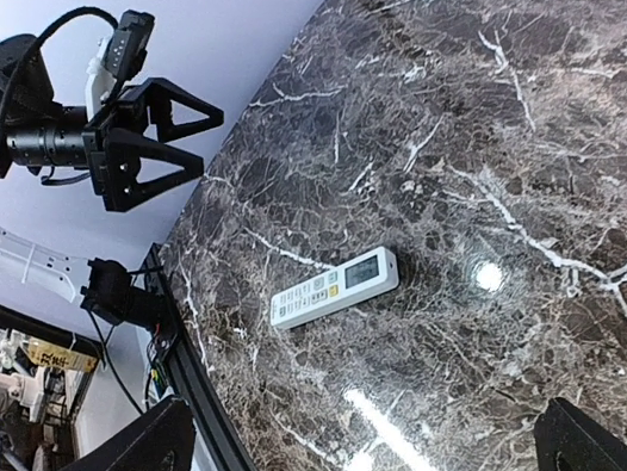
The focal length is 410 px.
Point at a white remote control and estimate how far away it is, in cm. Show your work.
Pixel: (367, 277)
Endpoints: (325, 271), (341, 308)
Span in the image = sqrt((341 - 325)**2 + (308 - 271)**2) = 40 px
Real span ~ 3.8 cm
Distance = focal length * real span / span in the image = 410 * 3.8 / 40 = 39.0 cm
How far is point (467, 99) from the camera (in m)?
0.396
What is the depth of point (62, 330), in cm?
70.9
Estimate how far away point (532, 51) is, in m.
0.366
